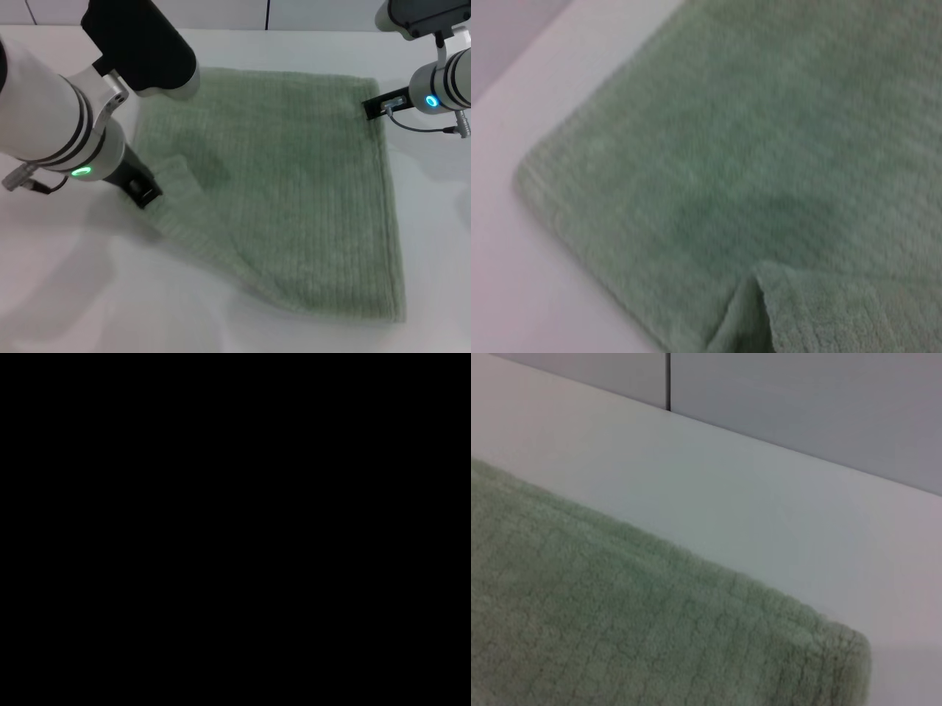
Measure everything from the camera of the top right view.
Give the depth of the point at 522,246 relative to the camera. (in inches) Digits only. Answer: 13.6
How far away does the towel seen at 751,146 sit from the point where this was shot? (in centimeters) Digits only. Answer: 31.8
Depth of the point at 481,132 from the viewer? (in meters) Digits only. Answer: 0.395
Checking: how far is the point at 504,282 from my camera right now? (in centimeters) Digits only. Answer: 33.9
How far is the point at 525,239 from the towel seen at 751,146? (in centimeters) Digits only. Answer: 18.6
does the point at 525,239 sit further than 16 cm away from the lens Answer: yes
